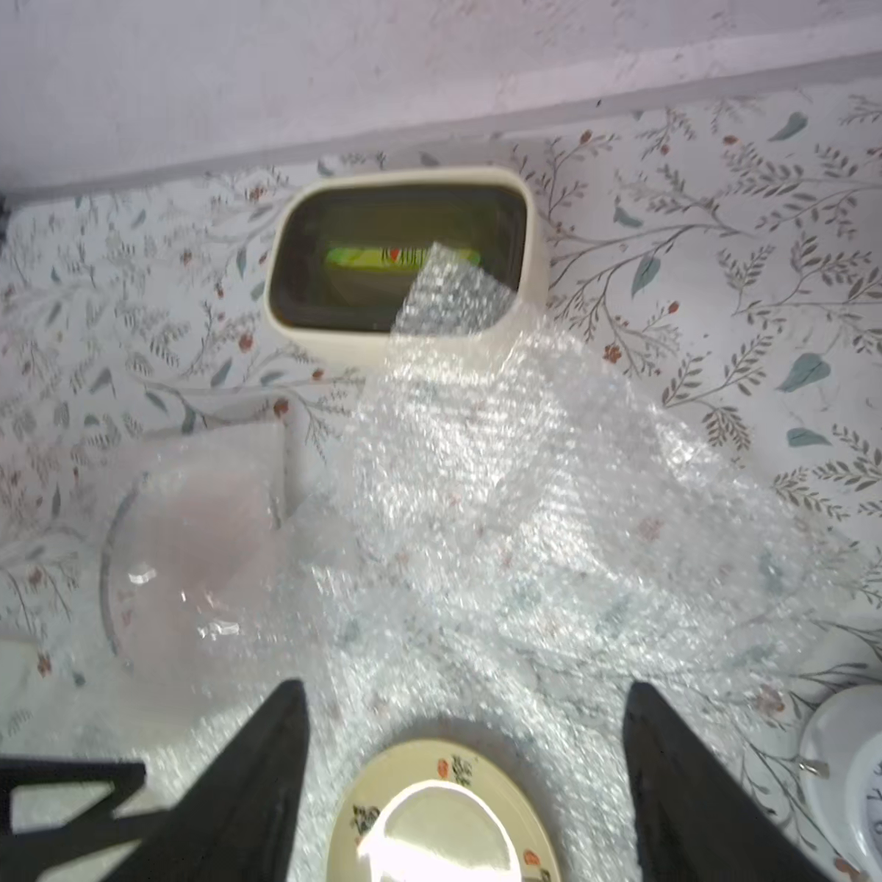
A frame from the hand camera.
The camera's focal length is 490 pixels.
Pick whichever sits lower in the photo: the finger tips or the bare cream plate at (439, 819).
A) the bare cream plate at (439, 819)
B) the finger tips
A) the bare cream plate at (439, 819)
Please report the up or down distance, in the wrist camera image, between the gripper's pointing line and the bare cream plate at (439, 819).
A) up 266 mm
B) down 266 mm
B) down 266 mm
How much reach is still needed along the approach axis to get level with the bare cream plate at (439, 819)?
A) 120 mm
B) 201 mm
A) 120 mm
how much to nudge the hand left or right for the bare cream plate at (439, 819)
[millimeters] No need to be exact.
left 19 mm
